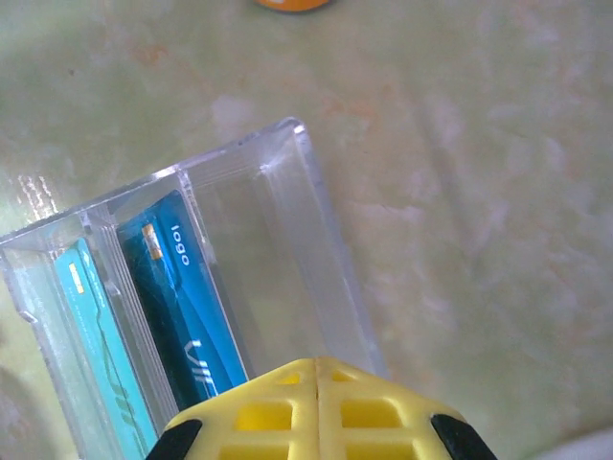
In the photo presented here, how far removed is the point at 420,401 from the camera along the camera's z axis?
0.068 metres

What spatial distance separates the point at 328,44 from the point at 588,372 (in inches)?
6.87

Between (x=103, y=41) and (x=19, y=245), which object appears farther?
(x=103, y=41)

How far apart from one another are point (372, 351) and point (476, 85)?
0.118m

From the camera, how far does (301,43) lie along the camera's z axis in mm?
153

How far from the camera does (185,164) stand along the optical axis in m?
0.096

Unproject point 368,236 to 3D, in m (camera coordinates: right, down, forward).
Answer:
(0.024, 0.002, 0.155)

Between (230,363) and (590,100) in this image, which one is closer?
(230,363)

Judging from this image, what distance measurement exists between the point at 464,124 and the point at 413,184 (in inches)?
1.27

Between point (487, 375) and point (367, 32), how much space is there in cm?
15.1

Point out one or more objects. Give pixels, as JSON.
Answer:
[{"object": "clear tray", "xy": [278, 259]}]

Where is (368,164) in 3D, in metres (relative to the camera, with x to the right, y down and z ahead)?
(0.024, -0.027, 0.154)

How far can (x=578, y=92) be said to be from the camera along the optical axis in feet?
0.495

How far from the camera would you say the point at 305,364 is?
8.5cm

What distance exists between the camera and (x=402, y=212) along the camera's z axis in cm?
15.4

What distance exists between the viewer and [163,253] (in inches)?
4.43

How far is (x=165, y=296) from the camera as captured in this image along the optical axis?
0.119m
